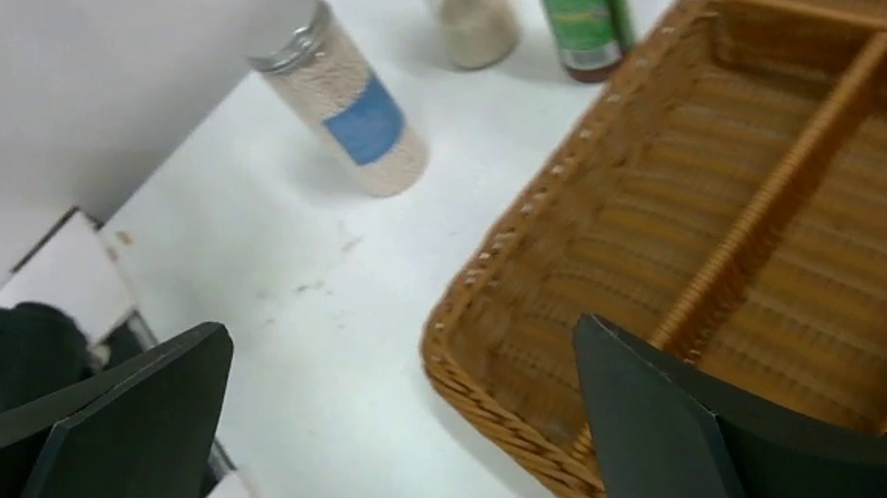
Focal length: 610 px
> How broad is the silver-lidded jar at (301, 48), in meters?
0.055m
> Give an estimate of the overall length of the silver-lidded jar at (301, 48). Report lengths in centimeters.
15.4cm
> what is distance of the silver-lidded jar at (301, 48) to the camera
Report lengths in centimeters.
34.9cm
